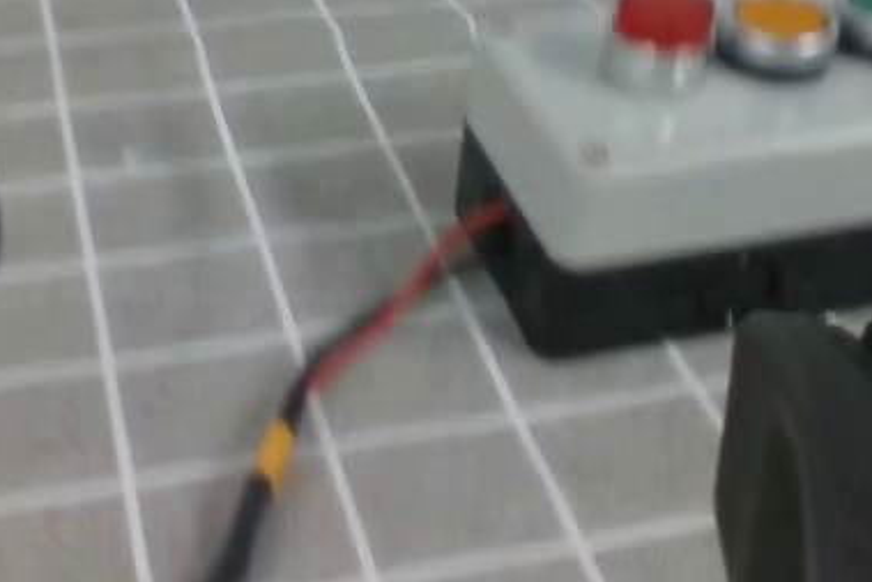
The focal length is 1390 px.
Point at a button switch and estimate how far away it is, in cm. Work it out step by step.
Position in the image: (659, 37)
Endpoints: (613, 23), (710, 51)
Size in pixels = √((710 - 613)² + (51 - 23)²) = 101 px
True size ≈ 2.4 cm
Distance from the camera = focal length × true size / size in pixels = 1390 × 2.4 / 101 = 33.0 cm
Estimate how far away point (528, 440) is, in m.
0.333
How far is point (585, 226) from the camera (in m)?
0.331
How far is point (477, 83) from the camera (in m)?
0.372
